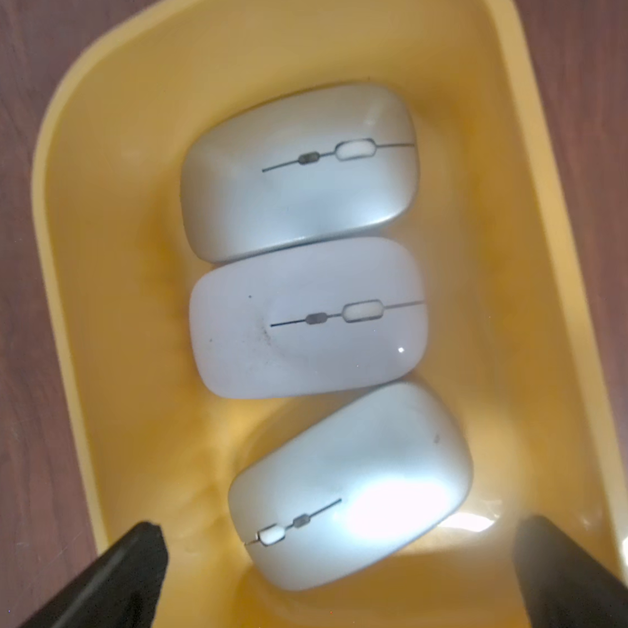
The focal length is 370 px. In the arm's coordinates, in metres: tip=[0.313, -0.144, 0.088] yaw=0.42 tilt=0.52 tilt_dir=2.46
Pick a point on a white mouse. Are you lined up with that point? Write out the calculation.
White mouse: pixel (369, 479)
Where the gripper would land: (379, 455)
Offset right in the picture ≈ -0.004 m
Offset up in the picture ≈ -0.008 m
Picture right, in the arm's axes = (cos(yaw), sin(yaw)) = (cos(0.42), sin(0.42)) = (0.913, 0.408)
Picture up, in the arm's axes = (-sin(yaw), cos(yaw)) = (-0.408, 0.913)
Move = offset right × picture right + offset up × picture up = -0.004 × (0.913, 0.408) + (-0.008) × (-0.408, 0.913) = (0.000, -0.009) m
New position = tip + move = (0.313, -0.144) + (0.000, -0.009) = (0.313, -0.153) m
Distance to move = √(0.000² + (-0.009)²) = 0.009 m
Lined up (within 0.02 m)? 0.009 < 0.02, so yes
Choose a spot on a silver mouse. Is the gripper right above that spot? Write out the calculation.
Silver mouse: pixel (302, 171)
Where the gripper would land: (379, 455)
Offset right in the picture ≈ -0.029 m
Offset up in the picture ≈ 0.105 m
Picture right, in the arm's axes = (cos(yaw), sin(yaw)) = (cos(0.42), sin(0.42)) = (0.913, 0.408)
Picture up, in the arm's axes = (-sin(yaw), cos(yaw)) = (-0.408, 0.913)
Move = offset right × picture right + offset up × picture up = -0.029 × (0.913, 0.408) + 0.105 × (-0.408, 0.913) = (-0.069, 0.084) m
New position = tip + move = (0.313, -0.144) + (-0.069, 0.084) = (0.244, -0.060) m
Distance to move = √((-0.069)² + 0.084²) = 0.109 m
Lined up (within 0.02 m)? 0.109 ≥ 0.02, so no
